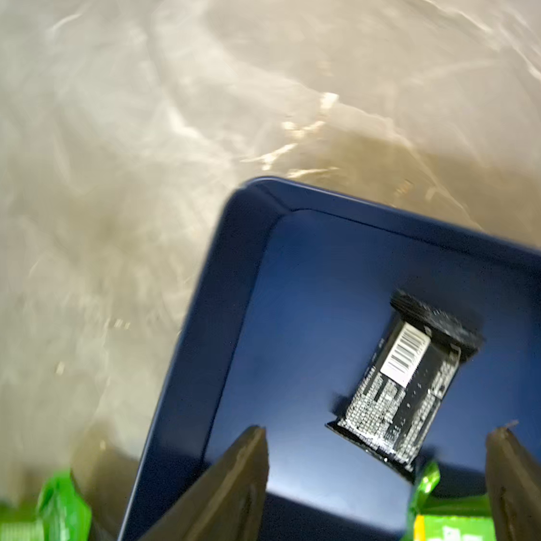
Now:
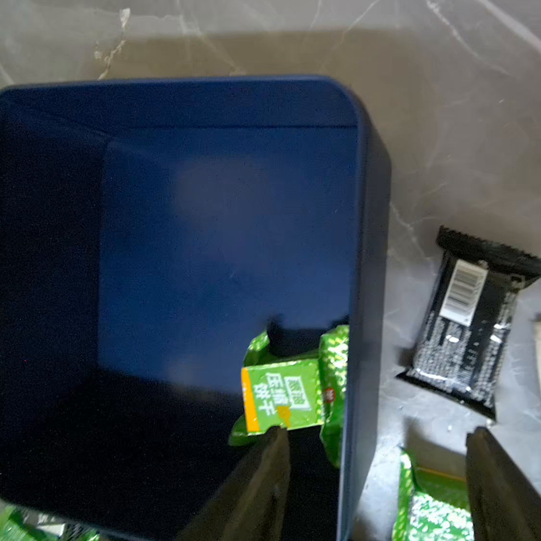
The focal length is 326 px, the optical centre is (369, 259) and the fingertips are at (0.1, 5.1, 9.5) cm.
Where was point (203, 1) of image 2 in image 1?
[416, 114]
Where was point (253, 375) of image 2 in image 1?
[428, 525]
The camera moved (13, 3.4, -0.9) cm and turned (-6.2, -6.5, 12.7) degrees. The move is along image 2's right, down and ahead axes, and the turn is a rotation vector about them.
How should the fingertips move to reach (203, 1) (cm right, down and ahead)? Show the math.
In image 1: (416, 114)
Lens distortion: small
With the camera's turn undone = (416, 114) rotated by (6.2, 6.5, -12.7) degrees = (418, 55)
Disparity in x = 418 - 203 = 215 px
Pixels from centre = 418 - 369 = 49 px
Depth = (focal length · move right - pixels from centre · move ahead) / disparity = (326 · 13 - 49 · (-0.9)) / 215 = (4238 - (-44.1)) / 215 = 4282.1 / 215 = 19.9 cm
Right of the camera ≈ -10.2 cm
Down from the camera ≈ -14.7 cm
Offset = (right, down, depth) - fingertips = (-10.2, -14.7, 19.9) - (0.1, 5.1, 9.5) = (-10.3, -19.8, 10.4) cm
Between the fingers? no
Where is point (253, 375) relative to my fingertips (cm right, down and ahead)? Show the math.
In image 1: (428, 525)
Lens distortion: small
With the camera's turn undone = (428, 525) rotated by (6.2, 6.5, -12.7) degrees = (513, 457)
Disparity in x = 513 - 253 = 260 px
Pixels from centre = 513 - 369 = 144 px
Depth = (focal length · move right - pixels from centre · move ahead) / disparity = (326 · 13 - 144 · (-0.9)) / 260 = (4238 - (-129.6)) / 260 = 4367.6 / 260 = 16.8 cm
Right of the camera ≈ -6.0 cm
Down from the camera ≈ 5.6 cm
Offset = (right, down, depth) - fingertips = (-6.0, 5.6, 16.8) - (0.1, 5.1, 9.5) = (-6.1, 0.5, 7.3) cm
Between the fingers? no
